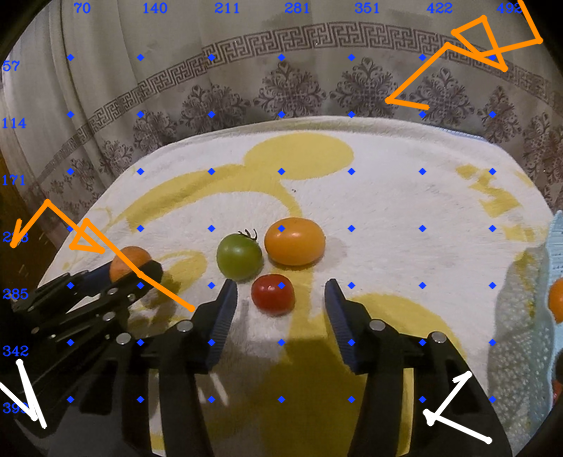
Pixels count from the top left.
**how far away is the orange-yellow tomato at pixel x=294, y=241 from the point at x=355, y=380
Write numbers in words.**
four inches

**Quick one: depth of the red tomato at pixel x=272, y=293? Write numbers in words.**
five inches

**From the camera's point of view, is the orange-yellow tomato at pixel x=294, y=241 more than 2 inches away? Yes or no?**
yes

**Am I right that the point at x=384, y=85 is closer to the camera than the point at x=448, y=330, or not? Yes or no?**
no

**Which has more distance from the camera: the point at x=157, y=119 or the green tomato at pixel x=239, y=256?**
the point at x=157, y=119

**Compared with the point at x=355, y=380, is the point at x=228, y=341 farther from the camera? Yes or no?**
yes

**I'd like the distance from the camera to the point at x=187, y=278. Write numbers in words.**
seven inches

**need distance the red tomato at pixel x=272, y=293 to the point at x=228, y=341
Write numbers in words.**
two inches

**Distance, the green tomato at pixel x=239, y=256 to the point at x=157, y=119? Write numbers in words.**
nineteen inches

